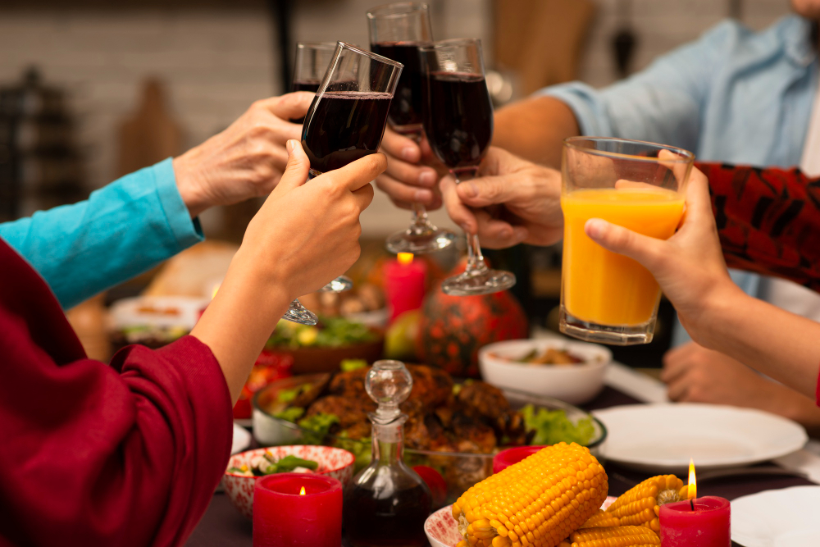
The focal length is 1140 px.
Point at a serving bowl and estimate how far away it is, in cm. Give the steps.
Position in the image: (439, 461)
Endpoints: (255, 429), (599, 448)
Size in pixels = √((599 − 255)² + (448 − 429)²) = 345 px
True size ≈ 32.2 cm
Depth = focal length × true size ÷ size in pixels = 1140 × 32.2 ÷ 345 = 106.4 cm
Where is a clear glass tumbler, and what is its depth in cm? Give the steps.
Position in the image: (626, 204)
Endpoints: (600, 342), (630, 140)
Size in pixels = √((630 − 600)² + (342 − 140)²) = 204 px
True size ≈ 17.2 cm
Depth = focal length × true size ÷ size in pixels = 1140 × 17.2 ÷ 204 = 96.1 cm
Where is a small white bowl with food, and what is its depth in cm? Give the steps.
Position in the image: (547, 366)
Endpoints: (478, 362), (604, 371)
Size in pixels = √((604 − 478)² + (371 − 362)²) = 126 px
True size ≈ 15.8 cm
Depth = focal length × true size ÷ size in pixels = 1140 × 15.8 ÷ 126 = 143.0 cm
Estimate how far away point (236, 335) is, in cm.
82.7
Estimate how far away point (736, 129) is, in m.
1.831
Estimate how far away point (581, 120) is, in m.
1.642
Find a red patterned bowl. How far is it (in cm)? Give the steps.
Position in the image: (314, 453)
Endpoints: (222, 485), (352, 453)
Size in pixels = √((352 − 222)² + (485 − 453)²) = 134 px
True size ≈ 11.8 cm
Depth = focal length × true size ÷ size in pixels = 1140 × 11.8 ÷ 134 = 100.4 cm
